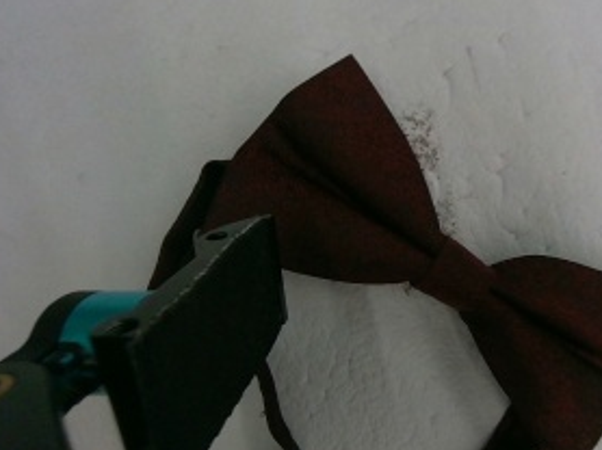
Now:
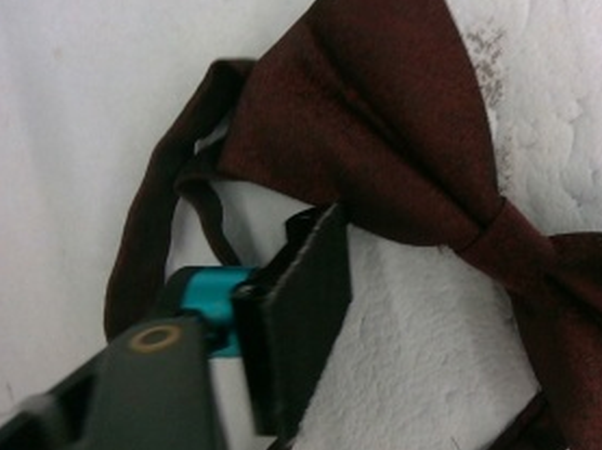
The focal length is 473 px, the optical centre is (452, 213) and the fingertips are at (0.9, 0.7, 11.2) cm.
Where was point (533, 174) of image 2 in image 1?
[474, 218]
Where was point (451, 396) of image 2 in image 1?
[435, 419]
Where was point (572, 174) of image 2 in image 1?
[506, 213]
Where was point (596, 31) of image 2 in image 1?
[505, 100]
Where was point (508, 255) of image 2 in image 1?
[456, 277]
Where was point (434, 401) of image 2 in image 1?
[420, 425]
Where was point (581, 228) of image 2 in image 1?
[520, 255]
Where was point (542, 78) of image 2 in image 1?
[469, 142]
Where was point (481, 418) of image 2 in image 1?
[464, 435]
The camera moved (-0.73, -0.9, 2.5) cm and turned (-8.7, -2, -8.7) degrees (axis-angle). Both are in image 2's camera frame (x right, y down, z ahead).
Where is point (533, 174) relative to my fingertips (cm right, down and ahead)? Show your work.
Same point in image 1: (474, 218)
Lens distortion: small
Without the rotation = (474, 218) rotated by (8.7, 2, 8.7) degrees = (495, 151)
Shift in x = 495 - 533 = -38 px
Pixels from centre = 495 - 452 = 43 px
Depth = (focal length * move right - pixels from centre * move ahead) / shift = (473 * (-0.73) - 43 * 2.5) / (-38) = (-345.29 - 107.5) / (-38) = -452.79 / (-38) = 11.9 cm
Right of the camera = (x - centre x) * depth / focal length = (533 - 452) * 11.9 / 473 = 2.0 cm
Down from the camera = (y - centre y) * depth / focal length = (174 - 213) * 11.9 / 473 = -1.0 cm
From the fingertips = (right, down, depth) - fingertips = (2.0, -1.0, 11.9) - (0.9, 0.7, 11.2) = (1.1, -1.7, 0.7) cm
If I closed now, would that point be between the fingertips? maybe
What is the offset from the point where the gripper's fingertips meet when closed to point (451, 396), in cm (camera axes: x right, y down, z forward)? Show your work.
Same point in image 1: (435, 419)
Lens distortion: small
Without the rotation = (435, 419) rotated by (8.7, 2, 8.7) degrees = (428, 335)
Shift in y = 335 - 396 = -61 px
Pixels from centre = 335 - 213 = 122 px
Depth = (focal length * move down - pixels from centre * move ahead) / shift = (473 * (-0.9) - 122 * 2.5) / (-61) = (-425.7 - 305) / (-61) = -730.7 / (-61) = 12.0 cm
Right of the camera = (x - centre x) * depth / focal length = (451 - 452) * 12.0 / 473 = 0.0 cm
Down from the camera = (y - centre y) * depth / focal length = (396 - 213) * 12.0 / 473 = 4.6 cm
From the fingertips = (right, down, depth) - fingertips = (0.0, 4.6, 12.0) - (0.9, 0.7, 11.2) = (-0.9, 3.9, 0.8) cm
If I closed now, would that point be between the fingertips? no
